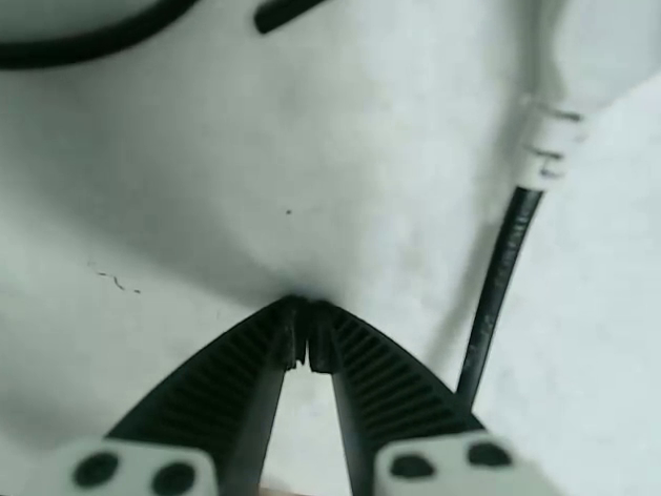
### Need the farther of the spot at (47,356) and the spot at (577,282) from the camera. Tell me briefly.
The spot at (47,356), I'd say.

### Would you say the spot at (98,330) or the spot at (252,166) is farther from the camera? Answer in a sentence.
The more distant is the spot at (98,330).

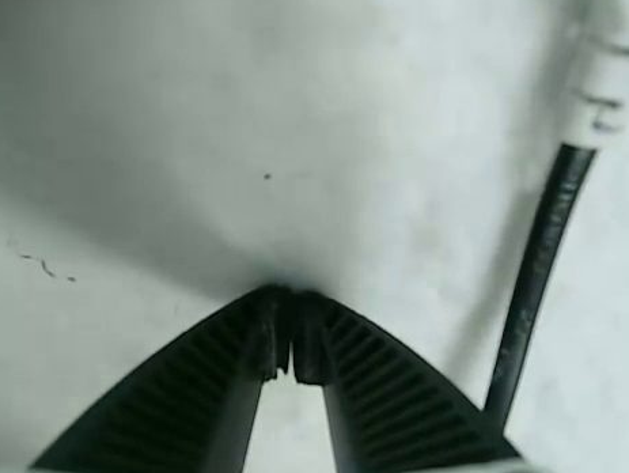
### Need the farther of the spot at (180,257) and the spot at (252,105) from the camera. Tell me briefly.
The spot at (180,257), I'd say.

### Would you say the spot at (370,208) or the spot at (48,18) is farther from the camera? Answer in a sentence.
The more distant is the spot at (370,208).

